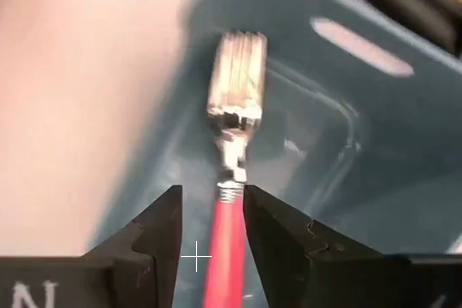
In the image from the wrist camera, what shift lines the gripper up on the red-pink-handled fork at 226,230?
10 millimetres right; 57 millimetres down.

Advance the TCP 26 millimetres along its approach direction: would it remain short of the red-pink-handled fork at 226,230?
Yes.

